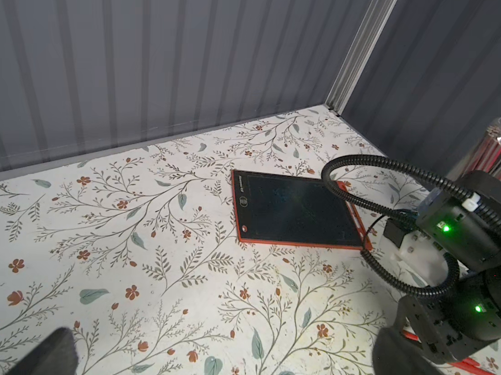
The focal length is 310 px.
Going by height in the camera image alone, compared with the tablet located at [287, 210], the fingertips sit lower.
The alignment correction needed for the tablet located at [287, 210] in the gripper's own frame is 11 centimetres to the right and 20 centimetres down.
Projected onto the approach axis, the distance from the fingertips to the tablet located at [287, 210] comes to 36 centimetres.
